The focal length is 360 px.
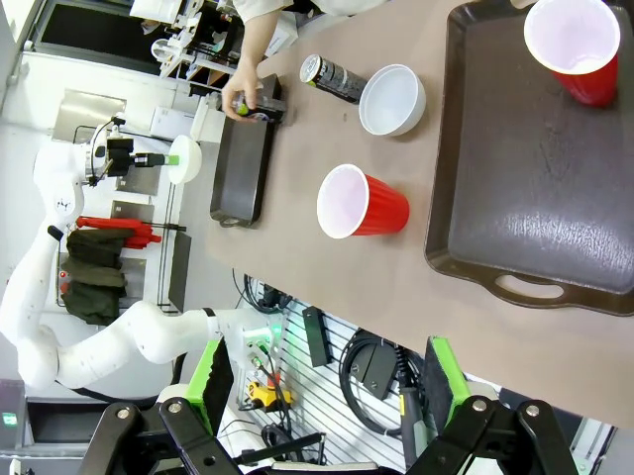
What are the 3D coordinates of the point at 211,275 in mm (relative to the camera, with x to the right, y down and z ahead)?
(-1025, 293, 3354)

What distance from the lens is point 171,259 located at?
4.298 metres

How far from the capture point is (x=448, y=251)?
0.451 meters

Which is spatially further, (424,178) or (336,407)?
(336,407)

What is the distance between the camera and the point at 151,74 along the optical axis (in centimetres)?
341.4

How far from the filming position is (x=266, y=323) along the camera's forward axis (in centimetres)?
101.2

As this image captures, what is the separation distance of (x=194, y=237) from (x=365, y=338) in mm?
3397

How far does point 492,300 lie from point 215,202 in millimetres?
856

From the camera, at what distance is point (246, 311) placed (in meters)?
1.018

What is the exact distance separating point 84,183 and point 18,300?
0.306m

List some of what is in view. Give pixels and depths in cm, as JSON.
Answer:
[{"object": "power strip", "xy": [317, 336], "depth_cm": 85.3}]

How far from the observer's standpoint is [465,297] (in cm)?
42.8

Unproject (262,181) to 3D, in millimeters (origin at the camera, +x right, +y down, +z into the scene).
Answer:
(-132, -150, 832)

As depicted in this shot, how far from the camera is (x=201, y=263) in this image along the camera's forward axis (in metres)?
3.581

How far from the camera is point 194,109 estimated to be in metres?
3.807

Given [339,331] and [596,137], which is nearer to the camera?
[596,137]

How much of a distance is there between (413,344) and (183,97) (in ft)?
13.327

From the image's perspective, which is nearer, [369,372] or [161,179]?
[369,372]
